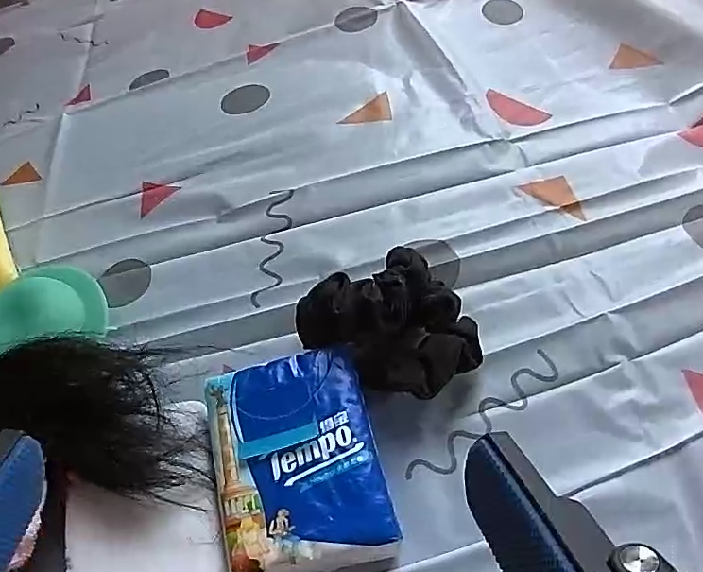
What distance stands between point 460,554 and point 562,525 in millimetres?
103

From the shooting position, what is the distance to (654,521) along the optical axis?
0.552ft

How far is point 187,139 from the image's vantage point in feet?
1.05

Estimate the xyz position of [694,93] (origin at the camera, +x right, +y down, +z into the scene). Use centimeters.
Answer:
(20.4, -10.7, 28.3)

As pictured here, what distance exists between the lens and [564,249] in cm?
23.9

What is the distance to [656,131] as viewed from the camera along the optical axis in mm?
272

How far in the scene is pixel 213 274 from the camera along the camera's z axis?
0.26 metres

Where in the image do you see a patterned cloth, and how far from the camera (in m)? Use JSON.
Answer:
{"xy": [541, 106], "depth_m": 0.293}

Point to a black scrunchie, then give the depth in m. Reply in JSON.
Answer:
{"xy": [388, 318], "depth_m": 0.197}

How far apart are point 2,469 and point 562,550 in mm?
96

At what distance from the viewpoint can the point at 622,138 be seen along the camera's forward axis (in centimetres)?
27.3

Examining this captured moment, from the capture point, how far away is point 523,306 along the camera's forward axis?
227 millimetres

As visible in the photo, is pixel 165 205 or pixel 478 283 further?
pixel 165 205

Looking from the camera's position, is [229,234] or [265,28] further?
[265,28]

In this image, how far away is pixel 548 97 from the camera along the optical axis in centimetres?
29.6

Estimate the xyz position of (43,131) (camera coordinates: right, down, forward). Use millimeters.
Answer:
(-212, -109, 355)

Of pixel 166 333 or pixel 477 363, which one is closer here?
pixel 477 363

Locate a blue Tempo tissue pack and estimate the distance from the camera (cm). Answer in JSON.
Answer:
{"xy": [303, 464], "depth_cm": 17.4}

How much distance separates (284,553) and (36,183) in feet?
0.92

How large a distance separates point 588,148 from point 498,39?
104 millimetres
